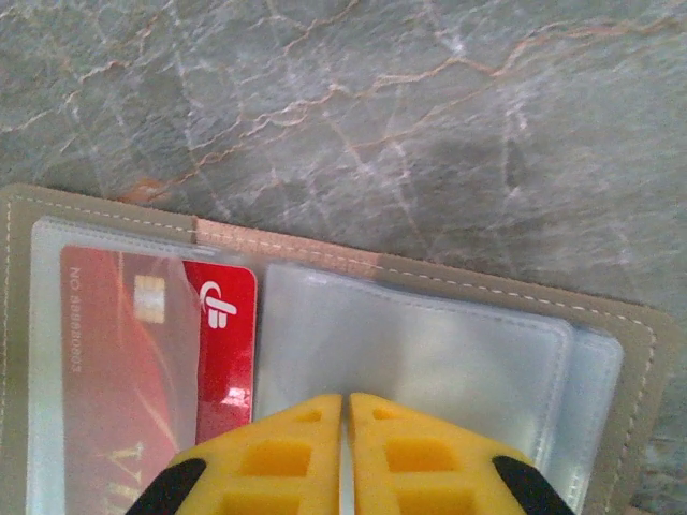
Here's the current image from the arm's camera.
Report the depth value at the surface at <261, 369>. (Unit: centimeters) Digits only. 9.6
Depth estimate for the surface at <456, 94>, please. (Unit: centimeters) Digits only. 8.3
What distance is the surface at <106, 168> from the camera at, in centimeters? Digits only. 10.8
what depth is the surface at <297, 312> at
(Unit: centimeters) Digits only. 9.4
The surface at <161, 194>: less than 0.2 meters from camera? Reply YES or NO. YES
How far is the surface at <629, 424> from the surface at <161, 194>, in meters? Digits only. 0.116
